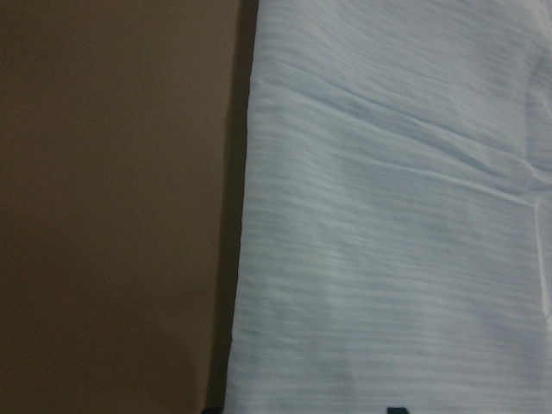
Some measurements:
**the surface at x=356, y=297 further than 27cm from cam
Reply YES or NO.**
NO

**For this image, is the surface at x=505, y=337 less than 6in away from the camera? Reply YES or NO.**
NO

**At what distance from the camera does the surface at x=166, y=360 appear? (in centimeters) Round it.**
15cm

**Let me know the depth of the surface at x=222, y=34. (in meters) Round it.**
0.18m

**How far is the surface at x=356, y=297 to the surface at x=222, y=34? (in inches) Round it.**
5in

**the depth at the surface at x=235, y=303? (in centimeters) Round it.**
17cm

